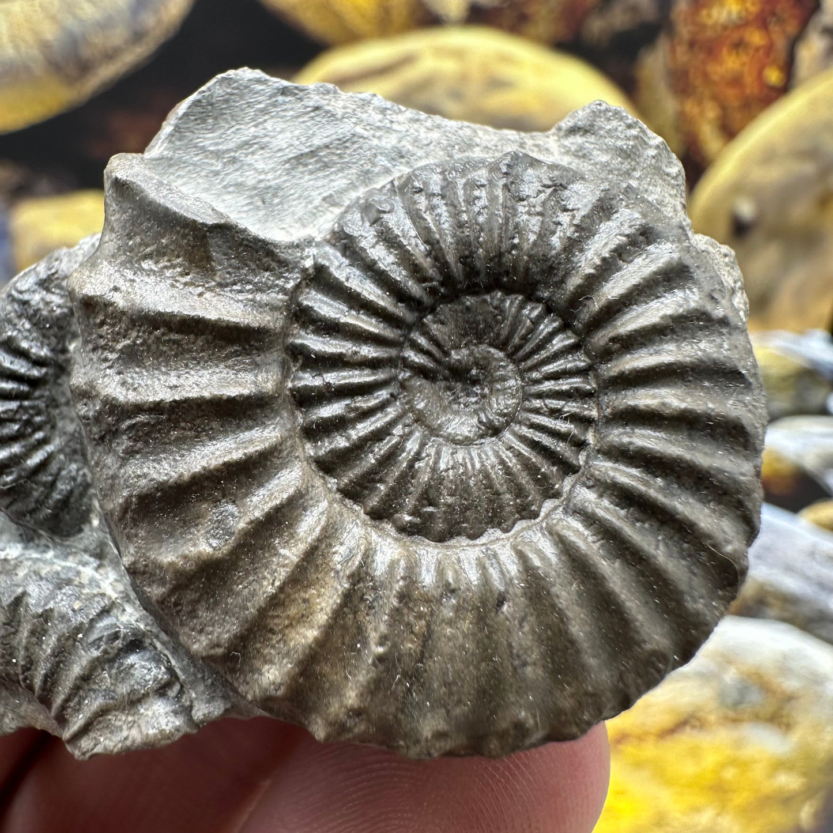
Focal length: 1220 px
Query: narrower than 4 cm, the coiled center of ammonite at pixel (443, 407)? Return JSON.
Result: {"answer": true}
